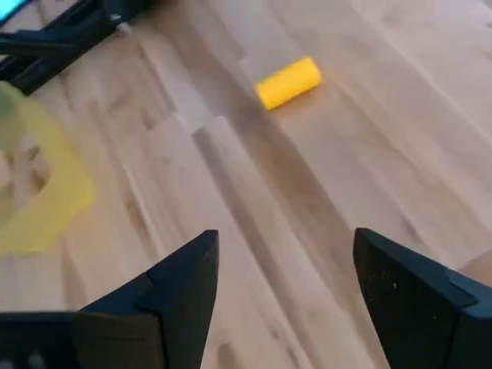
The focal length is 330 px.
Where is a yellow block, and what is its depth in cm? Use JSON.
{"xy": [288, 82], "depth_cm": 32.9}
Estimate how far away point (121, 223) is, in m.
0.366
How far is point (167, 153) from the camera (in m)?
0.376
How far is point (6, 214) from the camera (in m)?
0.404
